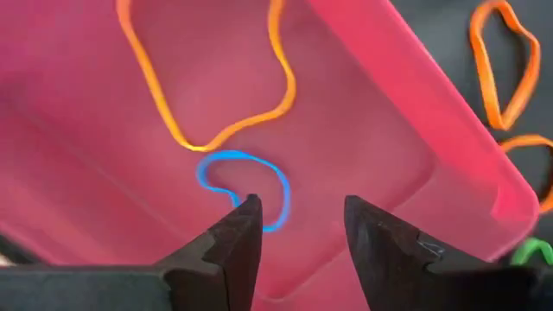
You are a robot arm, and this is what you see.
Measure the straight-line distance from the point at (96, 150) to the pink basket @ (449, 147). Tell me briefly. About 21.8 centimeters, straight-line.
Would you say the point at (259, 225) is behind the point at (475, 218), depth-wise, from the camera's view? No.
How far does the camera sit from the point at (96, 150)? Tell me briefly. 17.9 centimeters from the camera.
